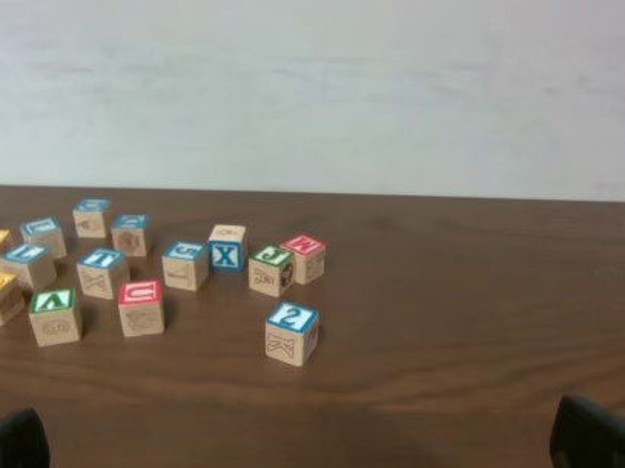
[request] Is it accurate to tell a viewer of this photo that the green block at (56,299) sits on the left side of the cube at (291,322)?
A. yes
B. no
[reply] A
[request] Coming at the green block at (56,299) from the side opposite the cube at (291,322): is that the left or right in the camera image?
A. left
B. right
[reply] A
